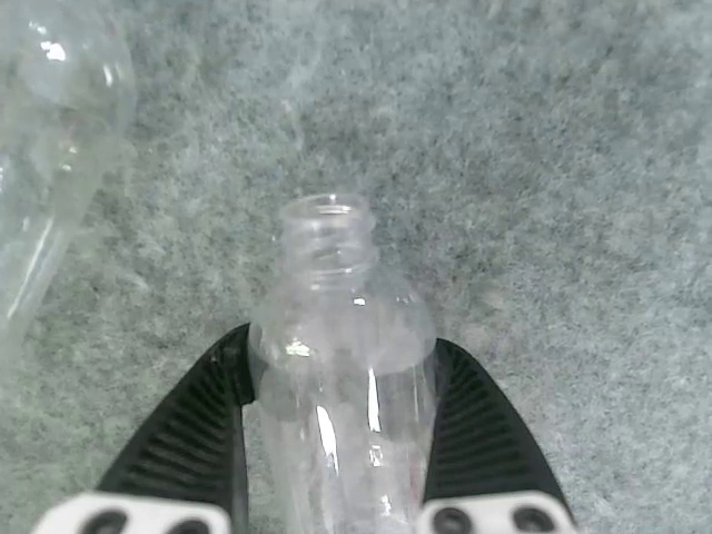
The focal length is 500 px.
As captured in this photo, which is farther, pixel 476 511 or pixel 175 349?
pixel 175 349

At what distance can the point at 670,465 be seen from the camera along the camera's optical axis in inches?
6.56

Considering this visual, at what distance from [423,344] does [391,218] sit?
0.034 metres

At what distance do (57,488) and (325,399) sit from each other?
0.289 feet

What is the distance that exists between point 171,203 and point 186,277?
0.065 feet

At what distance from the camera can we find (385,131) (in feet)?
0.414

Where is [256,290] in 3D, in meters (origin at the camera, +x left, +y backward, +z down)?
(0.029, -0.134, 0.006)

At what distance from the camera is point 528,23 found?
0.122 m

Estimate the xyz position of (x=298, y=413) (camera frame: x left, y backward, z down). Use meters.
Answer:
(0.017, -0.129, 0.037)

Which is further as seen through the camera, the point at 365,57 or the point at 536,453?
the point at 365,57

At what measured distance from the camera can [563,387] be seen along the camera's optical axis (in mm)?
154

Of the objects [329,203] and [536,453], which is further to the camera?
[329,203]

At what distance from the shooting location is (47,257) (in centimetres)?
12.8

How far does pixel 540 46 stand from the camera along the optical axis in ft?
0.405

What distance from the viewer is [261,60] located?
0.390ft

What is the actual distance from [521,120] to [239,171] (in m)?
0.073

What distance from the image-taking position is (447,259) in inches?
5.43

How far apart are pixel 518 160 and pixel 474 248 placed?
0.026 meters

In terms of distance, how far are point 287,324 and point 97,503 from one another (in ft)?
0.195

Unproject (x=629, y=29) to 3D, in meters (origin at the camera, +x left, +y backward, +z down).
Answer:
(-0.065, -0.124, -0.059)

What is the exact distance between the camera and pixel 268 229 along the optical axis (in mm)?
131
